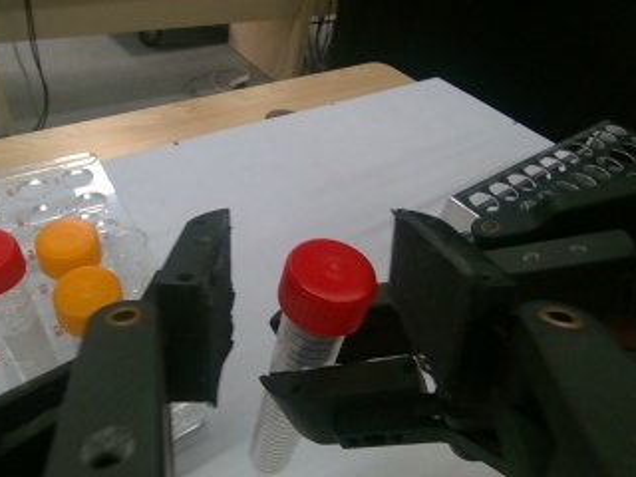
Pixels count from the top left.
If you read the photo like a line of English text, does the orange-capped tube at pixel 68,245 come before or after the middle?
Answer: before
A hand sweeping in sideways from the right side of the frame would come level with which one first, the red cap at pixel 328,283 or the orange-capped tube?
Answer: the red cap
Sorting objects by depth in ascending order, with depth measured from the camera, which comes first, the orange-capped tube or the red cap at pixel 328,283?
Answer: the red cap
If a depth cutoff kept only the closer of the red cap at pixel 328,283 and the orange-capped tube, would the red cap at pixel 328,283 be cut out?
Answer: no
